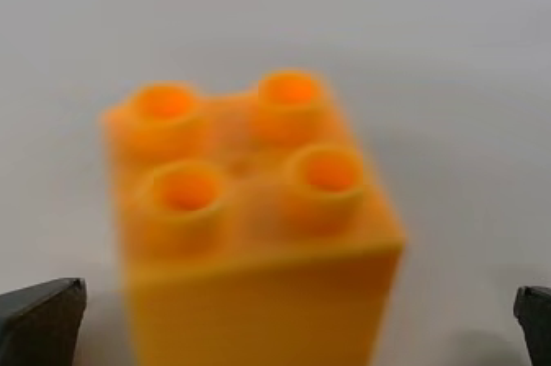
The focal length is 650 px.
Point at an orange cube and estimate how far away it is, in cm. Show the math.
Location: (260, 231)
Edge pixels: (123, 273), (401, 227)
Apparent span = sqrt((401 - 123)^2 + (273 - 227)^2) = 282 px
Physical span: about 3.2 cm
Depth = focal length * physical span / apparent span = 650 * 3.2 / 282 = 7.4 cm
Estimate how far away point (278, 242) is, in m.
0.072
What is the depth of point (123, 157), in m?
0.081
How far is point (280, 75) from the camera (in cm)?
9.0
